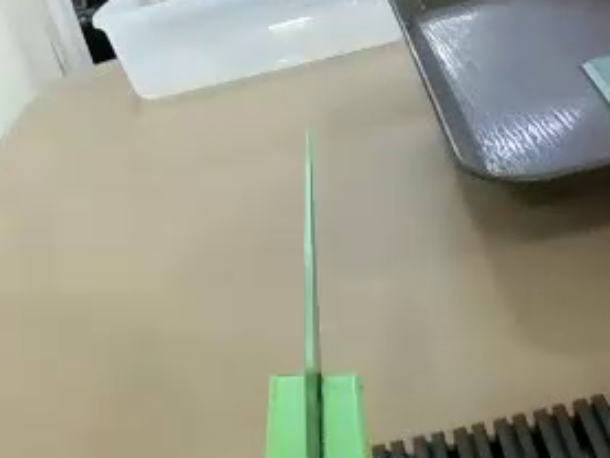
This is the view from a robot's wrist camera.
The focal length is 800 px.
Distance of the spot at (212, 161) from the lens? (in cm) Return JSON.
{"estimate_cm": 64.0}
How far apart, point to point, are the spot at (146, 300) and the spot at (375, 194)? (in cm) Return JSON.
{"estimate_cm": 16.3}
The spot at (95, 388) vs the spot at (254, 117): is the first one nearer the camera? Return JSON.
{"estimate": true}
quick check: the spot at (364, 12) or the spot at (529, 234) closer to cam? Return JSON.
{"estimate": "spot at (529, 234)"}
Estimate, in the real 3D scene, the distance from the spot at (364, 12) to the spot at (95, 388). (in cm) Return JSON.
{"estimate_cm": 49.4}
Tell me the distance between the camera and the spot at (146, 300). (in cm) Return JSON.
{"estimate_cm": 47.1}
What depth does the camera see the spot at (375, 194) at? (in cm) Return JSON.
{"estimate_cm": 52.1}
